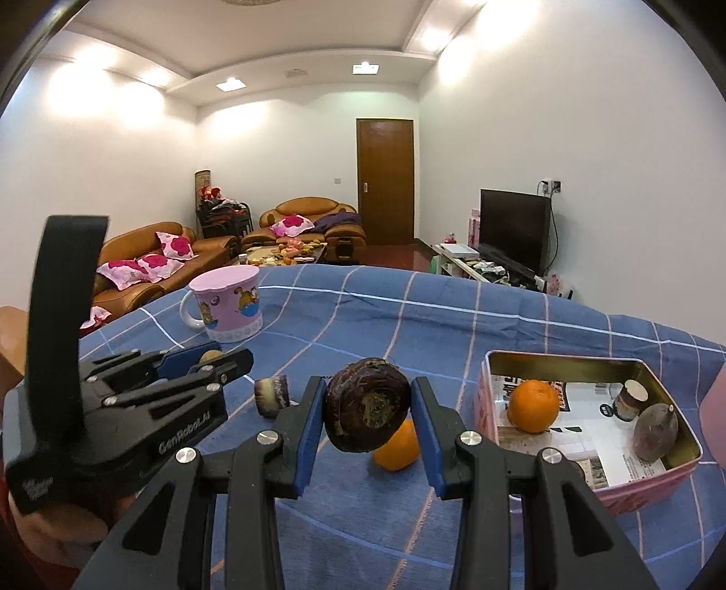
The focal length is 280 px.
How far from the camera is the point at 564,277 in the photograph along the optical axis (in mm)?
1258

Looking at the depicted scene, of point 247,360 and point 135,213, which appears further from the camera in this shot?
point 135,213

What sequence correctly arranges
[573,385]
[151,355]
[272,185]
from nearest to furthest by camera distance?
[151,355], [573,385], [272,185]

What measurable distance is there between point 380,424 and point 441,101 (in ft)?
12.289

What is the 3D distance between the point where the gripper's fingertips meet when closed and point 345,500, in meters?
0.090

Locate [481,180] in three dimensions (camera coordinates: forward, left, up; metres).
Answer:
(2.112, -1.019, 1.167)

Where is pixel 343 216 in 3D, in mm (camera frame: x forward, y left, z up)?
(3476, 289, 1248)

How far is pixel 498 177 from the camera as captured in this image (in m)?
1.825

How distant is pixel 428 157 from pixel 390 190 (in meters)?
0.840

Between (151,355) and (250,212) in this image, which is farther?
(250,212)

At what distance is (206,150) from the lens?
3427 mm

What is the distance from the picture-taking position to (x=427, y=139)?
3.345m

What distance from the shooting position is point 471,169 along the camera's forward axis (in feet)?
7.399

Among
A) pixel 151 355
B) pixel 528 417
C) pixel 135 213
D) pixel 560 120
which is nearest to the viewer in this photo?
pixel 151 355

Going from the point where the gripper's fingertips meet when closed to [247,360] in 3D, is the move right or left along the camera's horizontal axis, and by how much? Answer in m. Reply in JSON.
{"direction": "left", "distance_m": 0.082}

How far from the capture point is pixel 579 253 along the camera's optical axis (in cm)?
111.6

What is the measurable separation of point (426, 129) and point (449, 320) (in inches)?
160.87

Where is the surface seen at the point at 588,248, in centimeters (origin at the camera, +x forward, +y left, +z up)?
(104.6, -112.1, 32.4)

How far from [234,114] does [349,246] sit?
9.989 ft

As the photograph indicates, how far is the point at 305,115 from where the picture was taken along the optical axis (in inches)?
134.96

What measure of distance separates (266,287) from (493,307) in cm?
34.9

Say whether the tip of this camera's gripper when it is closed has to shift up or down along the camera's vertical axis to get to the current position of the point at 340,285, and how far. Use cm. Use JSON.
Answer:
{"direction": "up", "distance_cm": 7.4}

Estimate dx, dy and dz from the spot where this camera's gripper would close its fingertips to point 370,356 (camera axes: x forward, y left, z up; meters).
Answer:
(0.179, -0.003, -0.012)

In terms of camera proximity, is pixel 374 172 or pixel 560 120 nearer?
pixel 560 120

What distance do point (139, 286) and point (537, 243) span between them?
8.682ft

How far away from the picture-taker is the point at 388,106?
11.377 ft

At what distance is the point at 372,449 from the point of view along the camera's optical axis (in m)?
0.109
